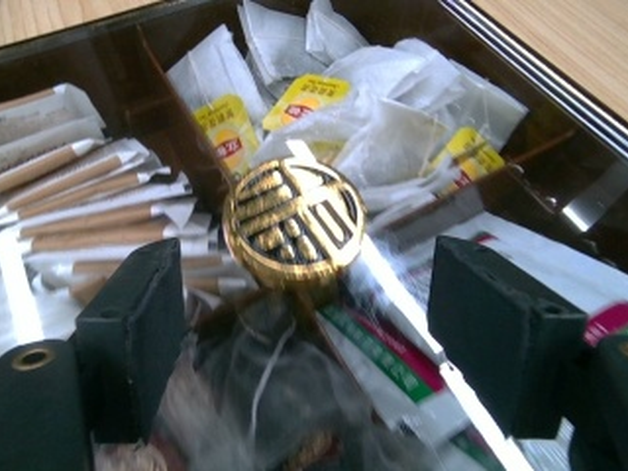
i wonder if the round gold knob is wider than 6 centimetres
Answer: No.
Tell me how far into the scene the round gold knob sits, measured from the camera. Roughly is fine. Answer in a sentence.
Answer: In camera coordinates, the round gold knob has a depth of 10 centimetres.
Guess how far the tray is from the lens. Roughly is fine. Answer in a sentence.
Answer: In camera coordinates, the tray has a depth of 16 centimetres.
